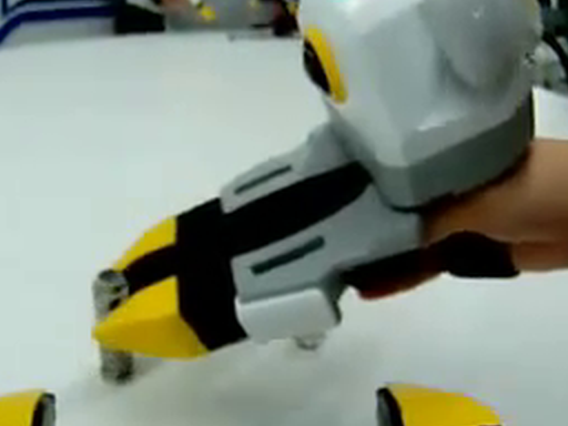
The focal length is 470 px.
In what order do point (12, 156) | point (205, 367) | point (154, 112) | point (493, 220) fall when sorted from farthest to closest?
1. point (154, 112)
2. point (12, 156)
3. point (205, 367)
4. point (493, 220)

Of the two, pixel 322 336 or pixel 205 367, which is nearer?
pixel 205 367

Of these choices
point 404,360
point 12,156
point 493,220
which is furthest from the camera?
point 12,156

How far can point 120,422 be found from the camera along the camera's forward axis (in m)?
0.18

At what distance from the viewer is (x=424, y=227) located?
0.516 ft

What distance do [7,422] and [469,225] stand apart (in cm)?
15.0

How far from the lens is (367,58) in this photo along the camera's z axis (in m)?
0.12

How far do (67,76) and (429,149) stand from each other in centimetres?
74.2

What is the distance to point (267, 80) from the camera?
2.712ft

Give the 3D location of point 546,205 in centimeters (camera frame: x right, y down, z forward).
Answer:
(9.5, -0.1, 15.1)

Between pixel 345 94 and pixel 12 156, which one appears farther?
pixel 12 156

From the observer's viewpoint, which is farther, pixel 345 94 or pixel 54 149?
pixel 54 149

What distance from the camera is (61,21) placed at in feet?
6.93

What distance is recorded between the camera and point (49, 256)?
27.7 cm

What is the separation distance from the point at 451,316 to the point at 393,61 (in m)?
0.21

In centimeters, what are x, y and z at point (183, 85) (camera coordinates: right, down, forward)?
(-16.1, -20.7, 73.1)

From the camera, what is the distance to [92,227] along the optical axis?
12.47 inches

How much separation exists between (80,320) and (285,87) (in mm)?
640

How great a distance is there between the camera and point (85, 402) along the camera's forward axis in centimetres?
18.6

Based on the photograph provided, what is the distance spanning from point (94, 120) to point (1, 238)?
0.901 feet

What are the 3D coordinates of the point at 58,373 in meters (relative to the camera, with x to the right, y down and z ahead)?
(-0.104, 0.079, 0.197)

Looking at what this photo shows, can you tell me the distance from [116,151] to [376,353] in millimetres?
324

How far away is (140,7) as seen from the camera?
4.595 feet
